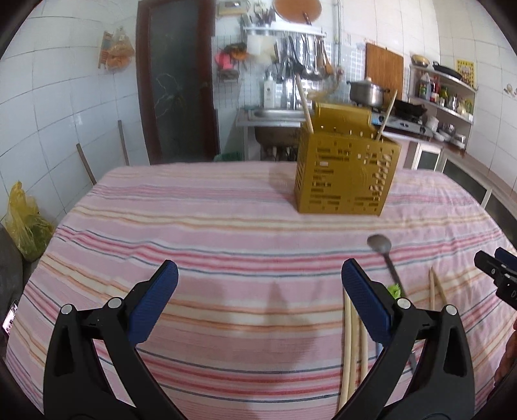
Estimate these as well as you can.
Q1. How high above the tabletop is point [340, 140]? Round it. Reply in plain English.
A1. It's 12 centimetres up.

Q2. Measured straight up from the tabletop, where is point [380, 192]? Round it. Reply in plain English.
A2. It's 4 centimetres up.

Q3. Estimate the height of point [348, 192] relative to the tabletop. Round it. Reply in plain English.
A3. It's 4 centimetres up.

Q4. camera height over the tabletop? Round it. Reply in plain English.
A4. It's 19 centimetres up.

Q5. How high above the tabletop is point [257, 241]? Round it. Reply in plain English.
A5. It's 0 centimetres up.

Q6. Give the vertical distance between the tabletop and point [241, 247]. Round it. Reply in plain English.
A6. It's 0 centimetres up.

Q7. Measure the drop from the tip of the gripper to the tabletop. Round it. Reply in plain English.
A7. The drop is 8 centimetres.

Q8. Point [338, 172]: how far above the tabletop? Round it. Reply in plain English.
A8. It's 7 centimetres up.

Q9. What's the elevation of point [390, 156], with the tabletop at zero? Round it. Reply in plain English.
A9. It's 11 centimetres up.

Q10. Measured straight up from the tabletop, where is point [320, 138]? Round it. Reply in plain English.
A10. It's 12 centimetres up.

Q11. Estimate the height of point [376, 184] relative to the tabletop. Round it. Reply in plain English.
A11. It's 6 centimetres up.

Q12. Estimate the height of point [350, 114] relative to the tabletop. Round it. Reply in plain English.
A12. Its height is 15 centimetres.

